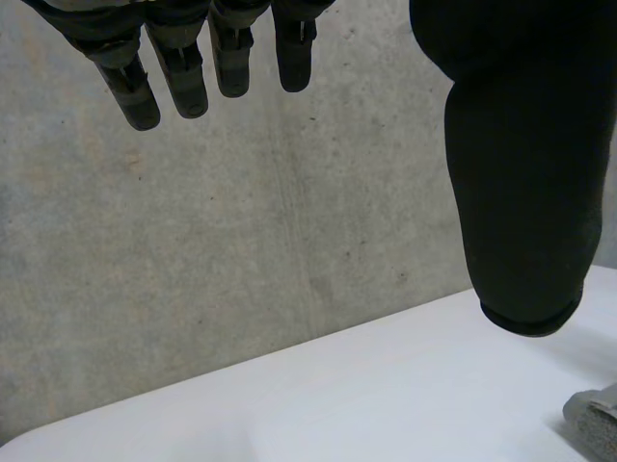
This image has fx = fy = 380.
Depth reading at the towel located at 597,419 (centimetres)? 36.2 centimeters.
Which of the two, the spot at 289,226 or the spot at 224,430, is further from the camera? The spot at 289,226, it's more distant.
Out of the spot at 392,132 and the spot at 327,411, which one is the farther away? The more distant is the spot at 392,132.
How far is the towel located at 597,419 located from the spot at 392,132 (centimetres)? 56.8 centimeters or so.
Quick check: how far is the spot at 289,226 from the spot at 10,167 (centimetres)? approx 46.0 centimeters
